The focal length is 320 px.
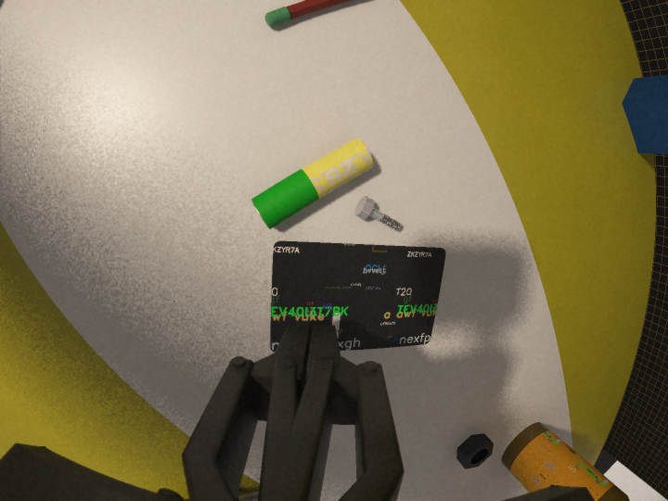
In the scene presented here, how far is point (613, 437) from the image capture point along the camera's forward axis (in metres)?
0.437

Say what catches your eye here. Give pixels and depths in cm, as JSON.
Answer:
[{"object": "card", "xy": [356, 291], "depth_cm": 14.9}, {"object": "nut", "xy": [471, 448], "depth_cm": 19.1}, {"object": "bottle", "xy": [554, 465], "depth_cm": 17.5}, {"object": "battery", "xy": [313, 182], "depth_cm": 12.0}, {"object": "block", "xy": [648, 113], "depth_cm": 16.0}, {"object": "bolt", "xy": [367, 210], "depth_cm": 13.3}]

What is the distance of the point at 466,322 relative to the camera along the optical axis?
172mm

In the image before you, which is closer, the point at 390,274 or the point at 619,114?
the point at 390,274

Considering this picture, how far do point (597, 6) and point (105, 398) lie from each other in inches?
18.37

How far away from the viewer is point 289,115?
0.414 ft

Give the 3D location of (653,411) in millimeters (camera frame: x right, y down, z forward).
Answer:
(613, 309, 337)

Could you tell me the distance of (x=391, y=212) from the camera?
0.146 metres

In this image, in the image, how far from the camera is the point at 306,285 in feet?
0.468

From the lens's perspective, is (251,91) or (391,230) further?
(391,230)

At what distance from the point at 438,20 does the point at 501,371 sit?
22.1 cm

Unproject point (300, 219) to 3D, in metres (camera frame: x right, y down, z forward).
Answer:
(-0.015, -0.013, 0.137)

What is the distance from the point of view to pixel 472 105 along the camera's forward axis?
146 mm

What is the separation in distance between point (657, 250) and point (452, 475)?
473mm

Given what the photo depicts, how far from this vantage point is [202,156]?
0.397ft

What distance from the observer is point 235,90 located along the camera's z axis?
4.65 inches

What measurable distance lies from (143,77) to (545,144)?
22.1cm

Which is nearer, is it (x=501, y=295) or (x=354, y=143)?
(x=354, y=143)
